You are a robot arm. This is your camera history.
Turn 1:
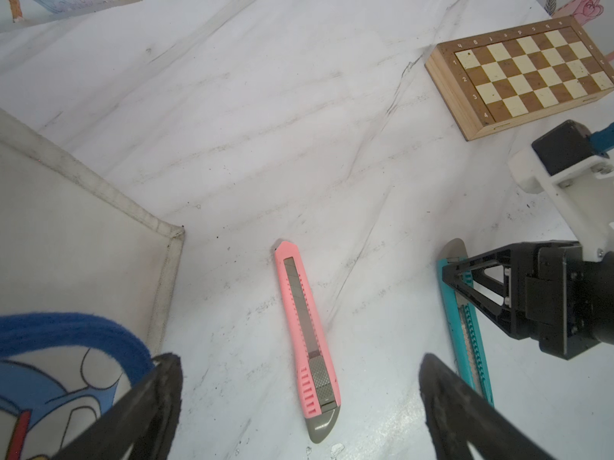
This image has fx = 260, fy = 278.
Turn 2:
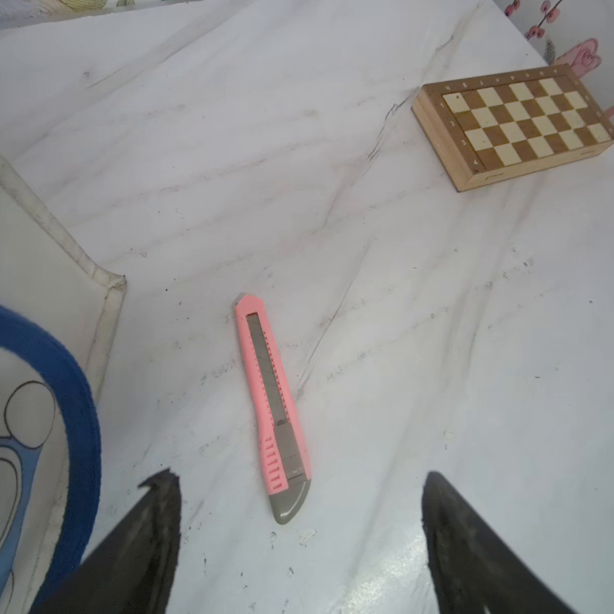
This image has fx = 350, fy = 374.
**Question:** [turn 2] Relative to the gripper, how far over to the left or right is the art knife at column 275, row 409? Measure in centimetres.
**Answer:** 2.2 centimeters to the left.

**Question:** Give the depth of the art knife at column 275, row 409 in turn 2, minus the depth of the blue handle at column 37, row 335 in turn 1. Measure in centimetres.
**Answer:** 17.0 centimeters.

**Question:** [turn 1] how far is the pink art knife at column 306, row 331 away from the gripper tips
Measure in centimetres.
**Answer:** ~14.4 centimeters.

